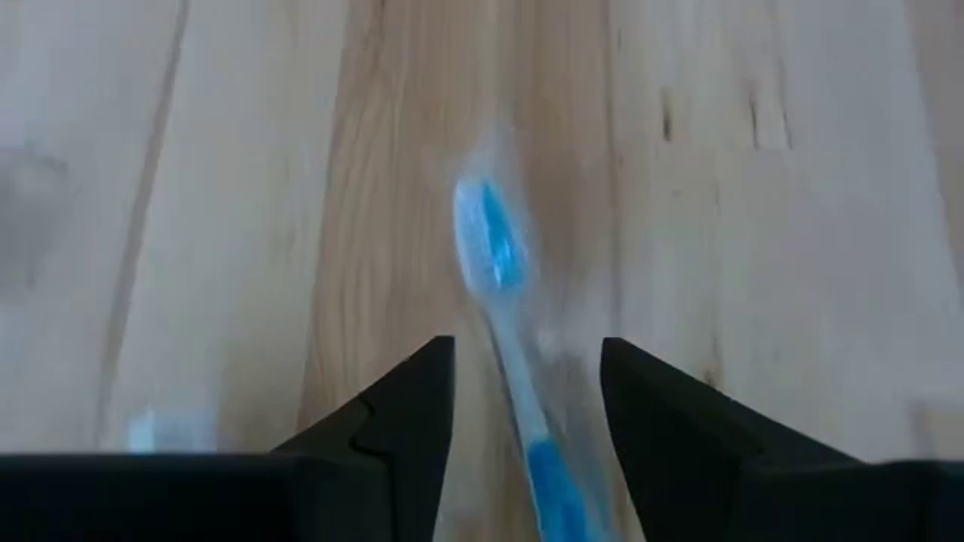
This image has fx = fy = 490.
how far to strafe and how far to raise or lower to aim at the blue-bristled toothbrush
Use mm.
Slide 8 mm to the left and 14 mm up.
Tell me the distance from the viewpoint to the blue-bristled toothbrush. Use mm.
128 mm.
